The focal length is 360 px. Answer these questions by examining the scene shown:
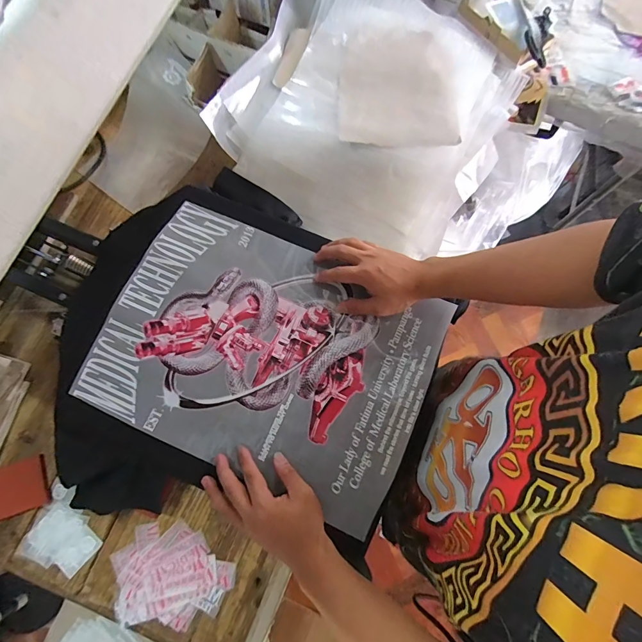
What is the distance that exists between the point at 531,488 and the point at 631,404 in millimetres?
93

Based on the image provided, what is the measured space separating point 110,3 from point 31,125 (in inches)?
2.90

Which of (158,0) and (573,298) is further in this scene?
(573,298)

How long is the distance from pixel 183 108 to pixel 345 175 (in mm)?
356

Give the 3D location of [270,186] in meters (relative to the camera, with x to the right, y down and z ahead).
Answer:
(-0.094, -0.248, 0.665)

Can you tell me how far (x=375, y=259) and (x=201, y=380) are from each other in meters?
0.291

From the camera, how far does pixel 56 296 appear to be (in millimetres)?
584

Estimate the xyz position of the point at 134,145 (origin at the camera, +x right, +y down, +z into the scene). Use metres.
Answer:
(-0.395, -0.374, 0.763)

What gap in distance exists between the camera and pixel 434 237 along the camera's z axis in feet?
2.253

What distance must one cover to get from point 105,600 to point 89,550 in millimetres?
77

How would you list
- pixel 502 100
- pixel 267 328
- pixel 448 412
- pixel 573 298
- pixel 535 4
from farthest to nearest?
pixel 535 4, pixel 502 100, pixel 267 328, pixel 448 412, pixel 573 298

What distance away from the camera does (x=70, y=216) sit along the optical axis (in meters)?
0.732

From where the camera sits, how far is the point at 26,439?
60.1 centimetres

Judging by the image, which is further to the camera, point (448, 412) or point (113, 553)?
point (113, 553)

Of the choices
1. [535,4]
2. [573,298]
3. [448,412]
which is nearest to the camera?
[573,298]

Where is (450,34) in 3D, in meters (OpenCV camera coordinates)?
(0.260, -0.573, 0.718)

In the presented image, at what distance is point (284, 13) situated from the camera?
2.271 ft

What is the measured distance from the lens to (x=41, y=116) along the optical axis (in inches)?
6.37

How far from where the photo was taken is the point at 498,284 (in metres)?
0.424

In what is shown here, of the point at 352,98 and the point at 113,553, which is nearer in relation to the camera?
the point at 113,553

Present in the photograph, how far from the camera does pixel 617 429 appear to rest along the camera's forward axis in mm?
207

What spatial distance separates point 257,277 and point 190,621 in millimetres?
536

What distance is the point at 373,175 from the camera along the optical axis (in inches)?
25.45
